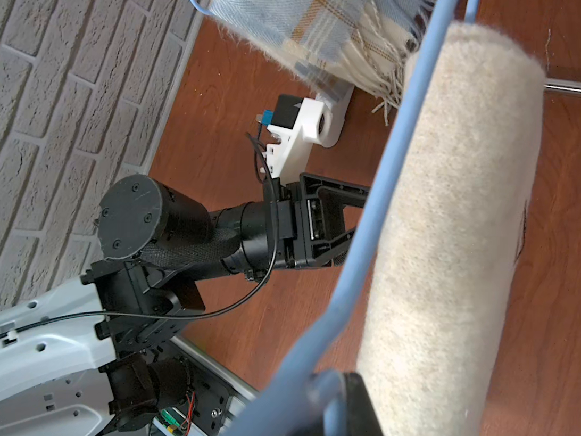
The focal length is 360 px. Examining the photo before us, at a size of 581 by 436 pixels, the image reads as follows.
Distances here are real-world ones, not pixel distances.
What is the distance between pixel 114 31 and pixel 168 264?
55.9cm

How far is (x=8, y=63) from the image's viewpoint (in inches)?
23.12

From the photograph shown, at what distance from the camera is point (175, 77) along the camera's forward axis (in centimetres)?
79.3

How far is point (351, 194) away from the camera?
29.1cm

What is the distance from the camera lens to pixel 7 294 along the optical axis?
0.715 m

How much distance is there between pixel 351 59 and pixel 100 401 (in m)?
0.461

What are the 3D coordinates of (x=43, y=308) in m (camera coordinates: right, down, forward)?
(-0.189, 0.064, 0.314)

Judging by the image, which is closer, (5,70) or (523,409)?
(523,409)

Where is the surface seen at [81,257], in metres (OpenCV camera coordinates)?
(-0.411, 0.071, 0.791)

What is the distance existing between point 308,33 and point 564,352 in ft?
1.308

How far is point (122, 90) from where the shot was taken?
723mm

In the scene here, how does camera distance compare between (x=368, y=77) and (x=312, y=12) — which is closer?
(x=312, y=12)

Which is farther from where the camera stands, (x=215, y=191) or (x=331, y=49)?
(x=215, y=191)

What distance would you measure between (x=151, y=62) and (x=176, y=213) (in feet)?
1.890

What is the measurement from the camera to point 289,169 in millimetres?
326

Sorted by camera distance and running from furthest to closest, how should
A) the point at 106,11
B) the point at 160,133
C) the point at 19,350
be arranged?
the point at 160,133, the point at 106,11, the point at 19,350

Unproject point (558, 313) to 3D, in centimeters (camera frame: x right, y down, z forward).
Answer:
(28.7, 9.5, 35.4)

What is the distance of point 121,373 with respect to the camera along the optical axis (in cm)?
50.5

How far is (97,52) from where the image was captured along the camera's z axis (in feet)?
2.189

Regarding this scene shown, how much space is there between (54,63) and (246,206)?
0.516 metres

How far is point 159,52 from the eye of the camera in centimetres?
74.6

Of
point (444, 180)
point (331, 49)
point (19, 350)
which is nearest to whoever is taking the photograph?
point (444, 180)

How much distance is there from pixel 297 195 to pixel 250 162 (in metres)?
0.337
